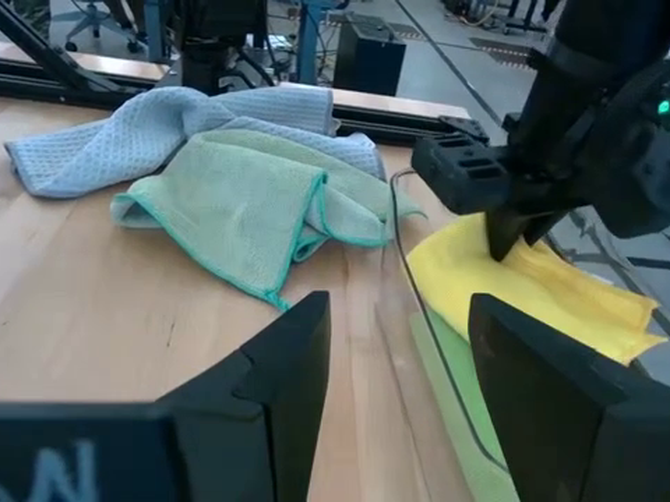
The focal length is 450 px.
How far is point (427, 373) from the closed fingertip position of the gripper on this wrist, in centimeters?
22.1

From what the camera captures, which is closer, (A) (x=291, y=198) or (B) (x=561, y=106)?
(B) (x=561, y=106)

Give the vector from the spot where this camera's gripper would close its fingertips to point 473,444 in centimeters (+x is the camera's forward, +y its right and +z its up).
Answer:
(14.6, 6.4, -9.2)

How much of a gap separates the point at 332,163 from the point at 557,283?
0.796ft

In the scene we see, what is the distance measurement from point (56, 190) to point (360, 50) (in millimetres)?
1882

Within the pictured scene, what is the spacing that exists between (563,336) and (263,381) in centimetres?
5.6

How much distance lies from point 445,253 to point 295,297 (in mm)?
121

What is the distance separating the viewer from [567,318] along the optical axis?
11.55 inches

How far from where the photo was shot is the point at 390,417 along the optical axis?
28.2 cm

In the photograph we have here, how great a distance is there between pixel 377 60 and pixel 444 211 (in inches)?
70.93

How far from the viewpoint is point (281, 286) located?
35.5cm

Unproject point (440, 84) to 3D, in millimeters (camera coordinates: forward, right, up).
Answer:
(3123, 738, 1166)

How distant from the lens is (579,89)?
0.767ft

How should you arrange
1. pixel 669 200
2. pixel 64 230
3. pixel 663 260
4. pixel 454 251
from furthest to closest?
pixel 663 260 → pixel 64 230 → pixel 454 251 → pixel 669 200

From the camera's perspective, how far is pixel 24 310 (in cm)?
31.2

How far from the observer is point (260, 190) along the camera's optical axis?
15.76 inches

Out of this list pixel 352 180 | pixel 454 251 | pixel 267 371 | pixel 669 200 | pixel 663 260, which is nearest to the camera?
pixel 267 371

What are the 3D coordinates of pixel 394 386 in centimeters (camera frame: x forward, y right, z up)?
(30.2, 4.0, -9.1)

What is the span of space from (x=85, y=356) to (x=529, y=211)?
0.295m

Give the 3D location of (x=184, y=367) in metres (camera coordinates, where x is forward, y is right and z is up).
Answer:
(0.292, -0.095, -0.074)

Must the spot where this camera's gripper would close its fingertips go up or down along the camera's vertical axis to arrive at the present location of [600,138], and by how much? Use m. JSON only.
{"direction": "up", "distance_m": 0.079}

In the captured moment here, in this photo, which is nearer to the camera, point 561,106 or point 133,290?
point 561,106

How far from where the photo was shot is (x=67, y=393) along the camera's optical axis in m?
0.267

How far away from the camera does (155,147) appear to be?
1.478 feet

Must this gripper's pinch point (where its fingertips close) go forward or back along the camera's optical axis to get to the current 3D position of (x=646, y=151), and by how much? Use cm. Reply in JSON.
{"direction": "forward", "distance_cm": 11.2}

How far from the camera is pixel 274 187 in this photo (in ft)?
1.303

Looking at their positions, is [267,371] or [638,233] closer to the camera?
[267,371]
